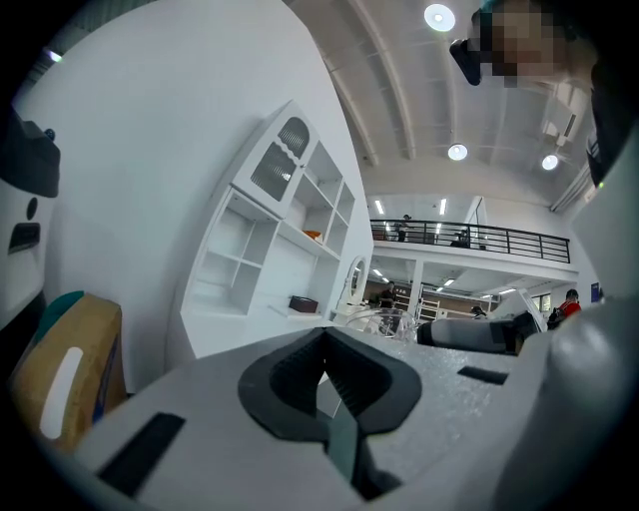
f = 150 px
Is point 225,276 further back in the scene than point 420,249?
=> nope
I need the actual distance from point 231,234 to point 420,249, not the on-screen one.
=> 4.19 metres
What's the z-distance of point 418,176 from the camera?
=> 3.73 metres
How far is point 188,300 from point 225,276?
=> 0.33 metres
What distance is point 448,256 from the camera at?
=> 3.14 metres
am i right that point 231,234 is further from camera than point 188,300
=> yep
